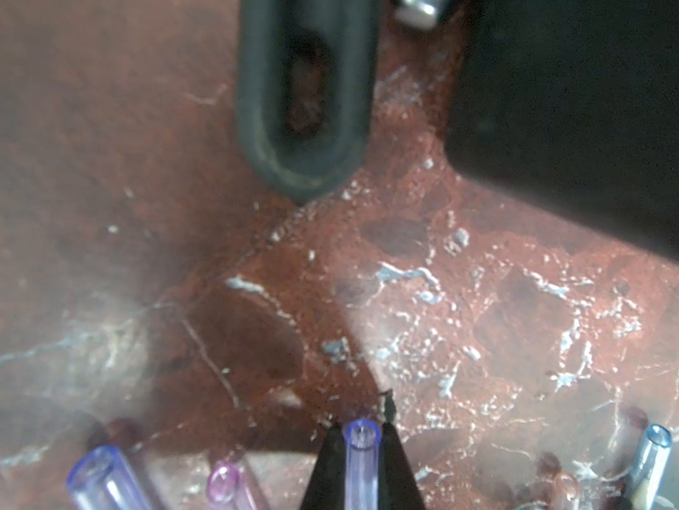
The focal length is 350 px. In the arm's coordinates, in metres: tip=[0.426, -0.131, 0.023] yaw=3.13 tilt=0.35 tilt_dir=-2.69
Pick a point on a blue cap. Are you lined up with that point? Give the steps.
Blue cap: pixel (653, 456)
Going straight down, the gripper lands at: (359, 435)
Gap right in the picture ≈ 0.122 m
Gap up in the picture ≈ -0.044 m
Picture right, in the arm's axes = (cos(yaw), sin(yaw)) = (cos(3.13), sin(3.13)) = (-1.000, 0.012)
Picture up, in the arm's axes = (-sin(yaw), cos(yaw)) = (-0.012, -1.000)
Move = gap right × picture right + gap up × picture up = 0.122 × (-1.000, 0.012) + (-0.044) × (-0.012, -1.000) = (-0.121, 0.045) m
Goal = tip + move = (0.426, -0.131) + (-0.121, 0.045) = (0.305, -0.086) m
Distance to move = √((-0.121)² + 0.045²) = 0.129 m
Lined up (within 0.02 m)? 0.129 ≥ 0.02, so no
